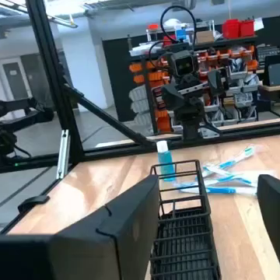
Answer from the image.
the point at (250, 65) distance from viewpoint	6.8 ft
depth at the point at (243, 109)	7.4 ft
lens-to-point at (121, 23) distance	15.5 ft
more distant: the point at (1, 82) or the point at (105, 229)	the point at (1, 82)
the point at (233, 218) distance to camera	1.2 ft
